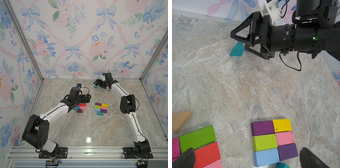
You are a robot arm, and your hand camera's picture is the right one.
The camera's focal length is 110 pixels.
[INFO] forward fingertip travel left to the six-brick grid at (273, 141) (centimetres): 12.5
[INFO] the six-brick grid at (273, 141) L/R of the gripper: right
